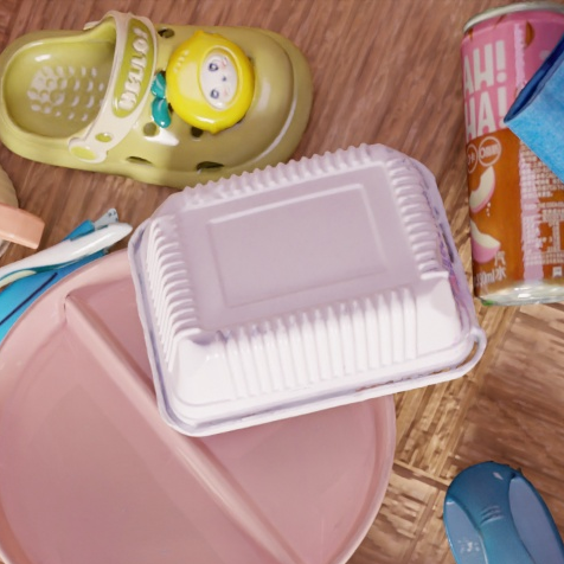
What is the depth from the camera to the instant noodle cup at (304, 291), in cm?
56.2
